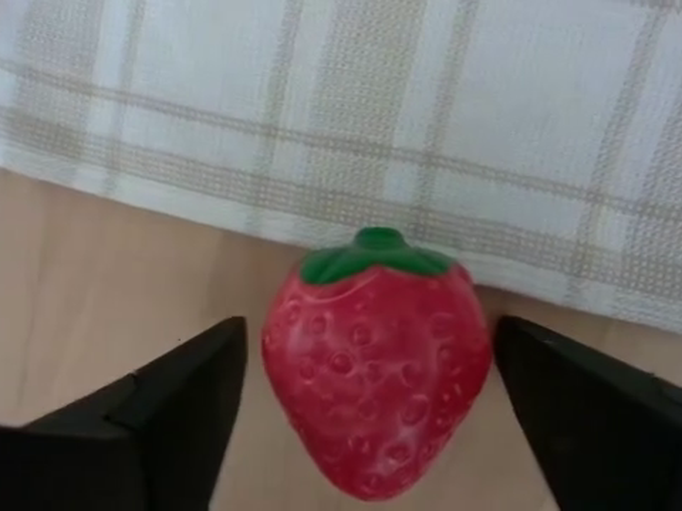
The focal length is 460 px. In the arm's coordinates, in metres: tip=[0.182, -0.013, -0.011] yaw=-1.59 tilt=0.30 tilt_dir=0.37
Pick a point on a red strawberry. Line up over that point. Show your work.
Red strawberry: at (378, 345)
Going straight down, the gripper lands at: (363, 340)
Gap right in the image ≈ 0.004 m
Gap up in the image ≈ 0.009 m
Image right, in the arm's axes = (cos(yaw), sin(yaw)) = (cos(-1.59), sin(-1.59)) = (-0.019, -1.000)
Image up, in the arm's axes = (-sin(yaw), cos(yaw)) = (1.000, -0.019)
Move = gap right · image right + gap up · image up = 0.004 · (-0.019, -1.000) + 0.009 · (1.000, -0.019) = (0.009, -0.004) m
New position = tip + move = (0.182, -0.013) + (0.009, -0.004) = (0.191, -0.017) m
Distance to move = √(0.009² + (-0.004)²) = 0.010 m
Lined up already (within 0.02 m)? 0.010 < 0.02, so yes
